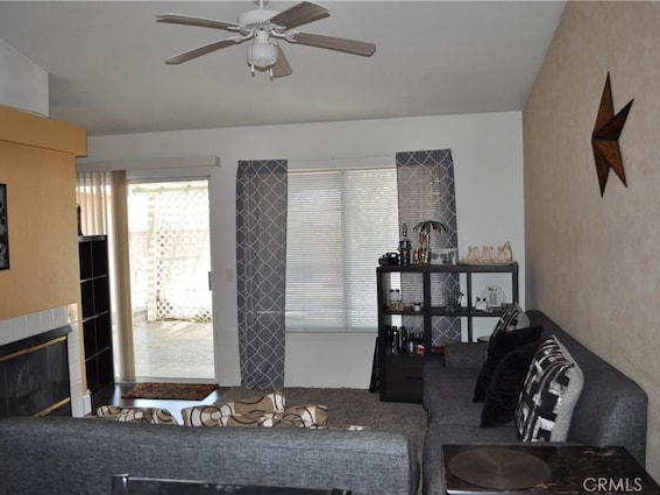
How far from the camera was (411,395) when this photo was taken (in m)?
4.62

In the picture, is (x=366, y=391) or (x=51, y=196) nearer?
(x=51, y=196)

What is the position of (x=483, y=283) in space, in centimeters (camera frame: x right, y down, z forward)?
(140, 33, 494)

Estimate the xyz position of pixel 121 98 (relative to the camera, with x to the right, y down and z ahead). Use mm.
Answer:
(-1714, -1226, 4459)

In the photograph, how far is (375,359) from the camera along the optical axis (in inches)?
196

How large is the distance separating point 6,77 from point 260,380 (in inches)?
128

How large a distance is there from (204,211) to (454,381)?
122 inches

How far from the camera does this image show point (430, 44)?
3.61 meters

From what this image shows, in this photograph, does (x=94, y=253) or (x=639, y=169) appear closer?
(x=639, y=169)

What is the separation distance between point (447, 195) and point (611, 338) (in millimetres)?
2586

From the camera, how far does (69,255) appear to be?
14.0ft

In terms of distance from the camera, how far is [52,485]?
6.36 ft

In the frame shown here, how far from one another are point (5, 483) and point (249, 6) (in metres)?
2.59

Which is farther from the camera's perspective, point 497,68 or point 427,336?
point 427,336

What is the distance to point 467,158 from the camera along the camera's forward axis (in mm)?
4922

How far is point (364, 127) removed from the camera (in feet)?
16.6

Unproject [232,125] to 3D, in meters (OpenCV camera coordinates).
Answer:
(-0.93, -1.17, 5.17)

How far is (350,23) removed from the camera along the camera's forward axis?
3325 millimetres

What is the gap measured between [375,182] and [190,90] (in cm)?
183

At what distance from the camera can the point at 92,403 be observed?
501 centimetres

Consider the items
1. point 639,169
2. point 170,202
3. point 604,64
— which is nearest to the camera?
point 639,169

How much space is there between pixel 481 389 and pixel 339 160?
2.63 meters

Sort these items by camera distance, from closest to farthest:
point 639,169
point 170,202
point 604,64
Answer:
point 639,169
point 604,64
point 170,202
